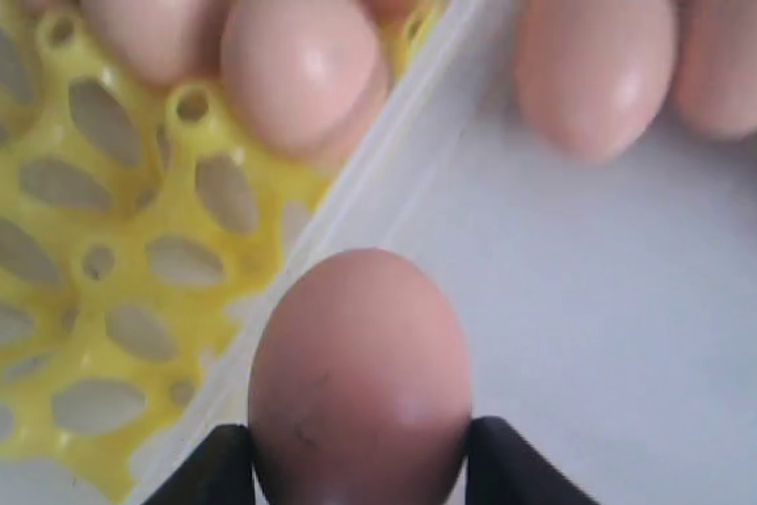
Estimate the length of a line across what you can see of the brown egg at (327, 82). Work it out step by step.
Real span ≈ 4.4 cm
Edges: (225, 82), (388, 82)
Span in pixels = 388 − 225 = 163 px
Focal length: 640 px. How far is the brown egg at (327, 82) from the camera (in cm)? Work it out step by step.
Distance from the camera = focal length × real span ÷ span in pixels = 640 × 4.4 ÷ 163 = 17.3 cm
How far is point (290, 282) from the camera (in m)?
0.16
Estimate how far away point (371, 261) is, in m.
0.12
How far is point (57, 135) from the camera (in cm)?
19.5
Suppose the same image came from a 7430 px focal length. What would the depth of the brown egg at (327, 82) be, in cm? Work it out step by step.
Distance from the camera = focal length × real span ÷ span in pixels = 7430 × 4.4 ÷ 163 = 200.6 cm
